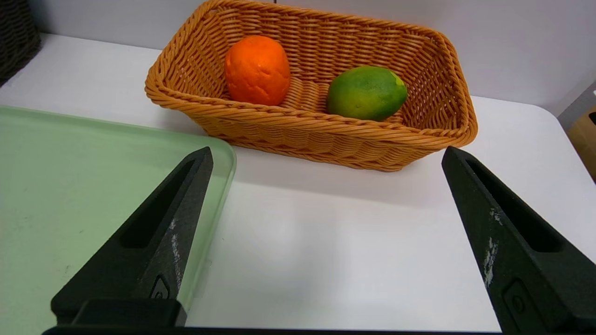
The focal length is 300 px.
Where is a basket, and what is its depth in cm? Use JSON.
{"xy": [334, 42], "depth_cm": 38.0}
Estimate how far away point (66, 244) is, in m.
0.26
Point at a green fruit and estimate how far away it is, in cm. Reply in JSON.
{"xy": [367, 96], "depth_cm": 31.1}
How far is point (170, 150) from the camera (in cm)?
33.3
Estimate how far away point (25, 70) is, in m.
0.40
